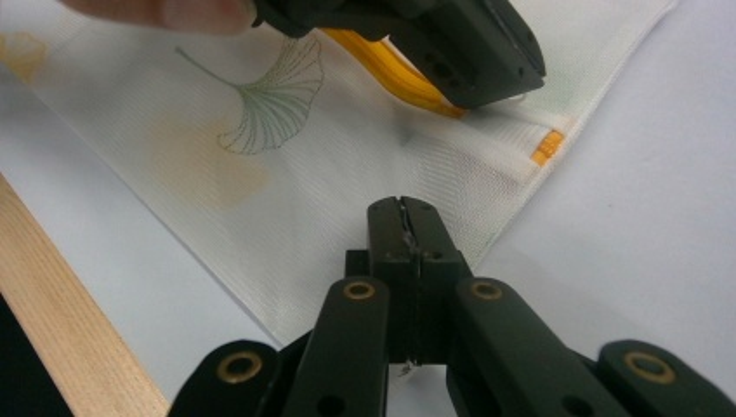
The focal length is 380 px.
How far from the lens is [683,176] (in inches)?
4.25

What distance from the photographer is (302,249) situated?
113mm

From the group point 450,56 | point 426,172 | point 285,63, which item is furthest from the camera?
point 285,63

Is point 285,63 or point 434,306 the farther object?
point 285,63

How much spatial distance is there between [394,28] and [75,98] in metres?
0.144

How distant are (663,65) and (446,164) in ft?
0.262

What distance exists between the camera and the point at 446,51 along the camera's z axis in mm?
93

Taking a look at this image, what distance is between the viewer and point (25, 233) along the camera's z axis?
156 millimetres

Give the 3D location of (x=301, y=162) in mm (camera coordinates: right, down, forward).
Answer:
(-22, -16, 125)

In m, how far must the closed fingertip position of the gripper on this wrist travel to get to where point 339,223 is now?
0.018

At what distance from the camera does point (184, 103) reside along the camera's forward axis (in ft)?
0.469

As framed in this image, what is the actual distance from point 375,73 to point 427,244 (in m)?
0.082

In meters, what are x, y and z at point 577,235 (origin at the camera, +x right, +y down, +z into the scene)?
(0.059, 0.007, 0.105)

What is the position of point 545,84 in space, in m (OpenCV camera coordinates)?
(0.059, -0.041, 0.124)

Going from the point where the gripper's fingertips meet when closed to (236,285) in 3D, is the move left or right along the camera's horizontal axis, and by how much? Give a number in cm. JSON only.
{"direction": "left", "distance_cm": 4.8}

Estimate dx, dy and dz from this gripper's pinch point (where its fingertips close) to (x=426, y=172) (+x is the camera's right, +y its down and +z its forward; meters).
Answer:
(0.010, -0.020, 0.005)

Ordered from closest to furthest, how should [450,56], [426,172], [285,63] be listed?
1. [450,56]
2. [426,172]
3. [285,63]

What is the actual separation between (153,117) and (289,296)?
91mm

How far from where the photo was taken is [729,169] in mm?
107

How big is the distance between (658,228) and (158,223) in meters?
0.151

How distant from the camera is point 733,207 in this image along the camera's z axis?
10.3cm

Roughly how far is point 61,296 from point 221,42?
116 millimetres

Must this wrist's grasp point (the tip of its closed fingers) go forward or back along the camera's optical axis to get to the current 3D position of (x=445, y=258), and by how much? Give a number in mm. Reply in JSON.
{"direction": "back", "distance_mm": 42}

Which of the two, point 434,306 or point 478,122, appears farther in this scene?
point 478,122

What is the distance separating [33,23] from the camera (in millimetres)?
178

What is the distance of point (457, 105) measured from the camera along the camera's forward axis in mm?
110

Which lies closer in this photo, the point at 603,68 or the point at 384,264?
the point at 384,264
